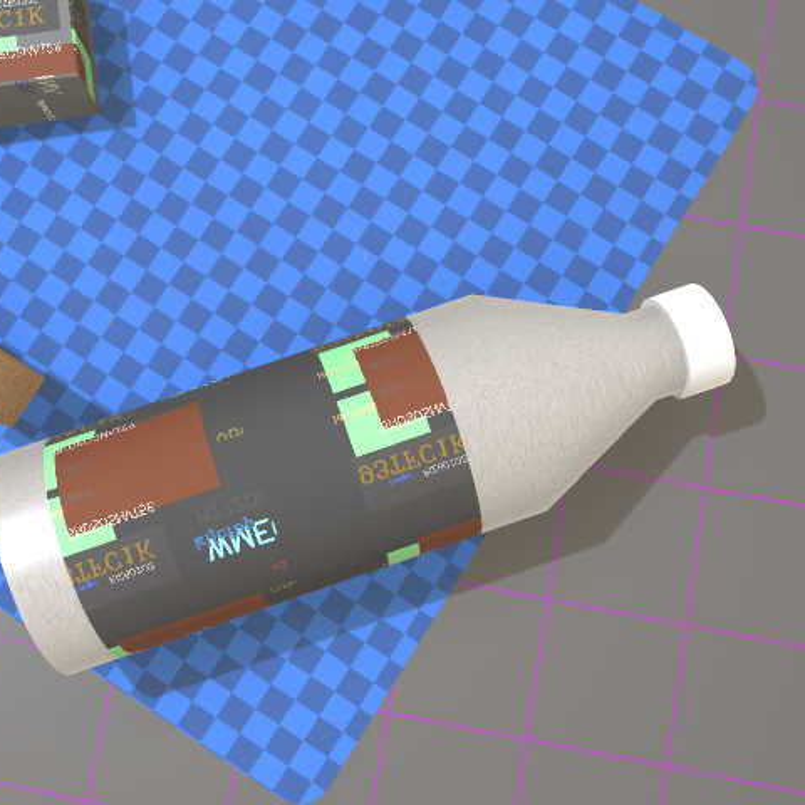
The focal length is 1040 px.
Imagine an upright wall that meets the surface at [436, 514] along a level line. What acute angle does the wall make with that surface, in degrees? 45°
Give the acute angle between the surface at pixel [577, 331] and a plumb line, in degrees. 51°
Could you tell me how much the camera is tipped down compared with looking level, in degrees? 82°
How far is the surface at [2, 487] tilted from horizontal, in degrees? 39°
